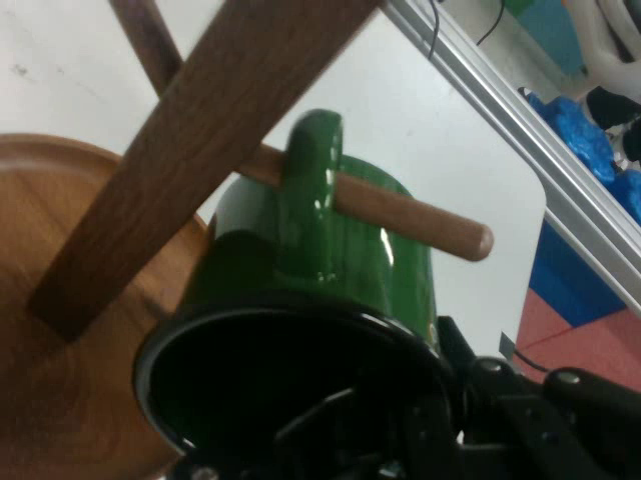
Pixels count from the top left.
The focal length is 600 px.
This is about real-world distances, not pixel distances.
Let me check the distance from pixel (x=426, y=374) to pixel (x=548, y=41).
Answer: Roughly 2537 millimetres.
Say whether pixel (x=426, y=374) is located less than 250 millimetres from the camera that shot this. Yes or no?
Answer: Yes
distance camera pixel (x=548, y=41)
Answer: Looks like 2382 millimetres.
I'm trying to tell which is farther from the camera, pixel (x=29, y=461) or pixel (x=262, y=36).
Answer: It's pixel (x=29, y=461).
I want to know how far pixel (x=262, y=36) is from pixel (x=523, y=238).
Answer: About 428 millimetres apart.
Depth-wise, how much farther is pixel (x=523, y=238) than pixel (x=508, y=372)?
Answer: Depth difference is 367 millimetres.
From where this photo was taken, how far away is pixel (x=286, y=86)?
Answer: I'd say 126 millimetres.
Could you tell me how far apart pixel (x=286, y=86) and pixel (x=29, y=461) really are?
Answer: Just about 170 millimetres.
